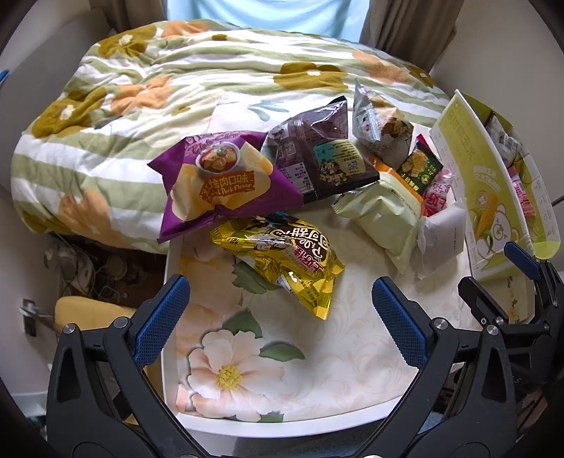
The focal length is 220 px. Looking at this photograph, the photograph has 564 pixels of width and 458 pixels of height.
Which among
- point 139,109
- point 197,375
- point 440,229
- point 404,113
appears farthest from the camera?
point 404,113

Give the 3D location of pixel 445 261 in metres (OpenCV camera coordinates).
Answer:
(0.210, 0.058, 0.217)

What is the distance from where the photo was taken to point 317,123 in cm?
21.2

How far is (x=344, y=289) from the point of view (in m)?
0.225

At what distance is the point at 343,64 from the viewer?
0.727 meters

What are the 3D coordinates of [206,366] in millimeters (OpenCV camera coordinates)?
(-77, 155, 173)

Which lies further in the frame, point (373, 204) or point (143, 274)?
point (143, 274)

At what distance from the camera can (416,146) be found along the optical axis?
0.266 metres

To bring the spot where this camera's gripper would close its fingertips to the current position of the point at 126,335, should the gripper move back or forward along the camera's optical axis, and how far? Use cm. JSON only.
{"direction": "back", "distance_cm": 7.3}

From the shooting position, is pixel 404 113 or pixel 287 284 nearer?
pixel 287 284

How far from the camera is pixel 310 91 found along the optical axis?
2.065ft

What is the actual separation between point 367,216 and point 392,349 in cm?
16.4

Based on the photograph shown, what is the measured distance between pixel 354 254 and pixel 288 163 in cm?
12.8

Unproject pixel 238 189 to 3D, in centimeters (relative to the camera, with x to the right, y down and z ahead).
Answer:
(-3.7, -2.3, 18.5)

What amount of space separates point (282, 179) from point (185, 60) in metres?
0.869

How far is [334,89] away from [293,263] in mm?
692

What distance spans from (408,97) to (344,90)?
0.366m

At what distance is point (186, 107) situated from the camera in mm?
581

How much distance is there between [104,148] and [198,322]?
0.623m

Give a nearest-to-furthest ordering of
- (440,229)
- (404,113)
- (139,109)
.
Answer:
(440,229) < (139,109) < (404,113)

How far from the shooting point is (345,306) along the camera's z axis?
21.7 cm

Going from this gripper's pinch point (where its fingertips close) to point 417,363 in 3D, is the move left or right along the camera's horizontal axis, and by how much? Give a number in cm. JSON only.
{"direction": "right", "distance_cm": 5.3}

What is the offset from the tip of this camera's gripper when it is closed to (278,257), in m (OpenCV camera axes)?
(-0.003, 0.001, 0.056)

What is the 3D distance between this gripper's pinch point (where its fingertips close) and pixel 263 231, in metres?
0.068

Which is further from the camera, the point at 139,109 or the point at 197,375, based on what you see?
the point at 139,109

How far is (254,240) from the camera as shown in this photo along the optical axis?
0.179 meters

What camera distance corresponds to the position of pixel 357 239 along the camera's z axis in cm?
24.9
